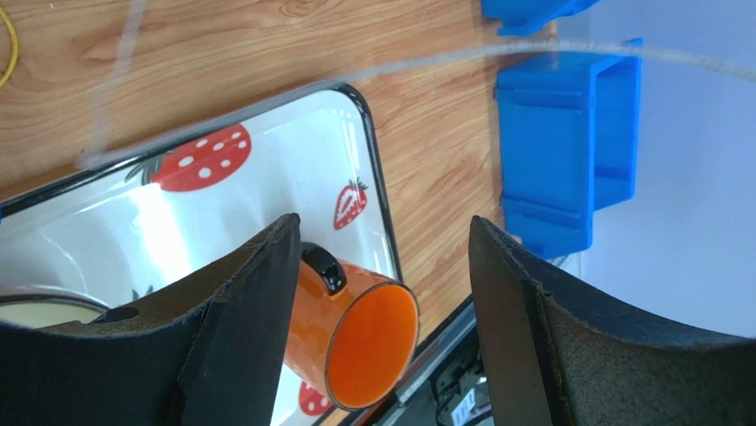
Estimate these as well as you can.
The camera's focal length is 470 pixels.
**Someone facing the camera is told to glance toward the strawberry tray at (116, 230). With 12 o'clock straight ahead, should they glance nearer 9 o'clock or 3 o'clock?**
3 o'clock

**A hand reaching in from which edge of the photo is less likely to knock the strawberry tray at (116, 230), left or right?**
Right

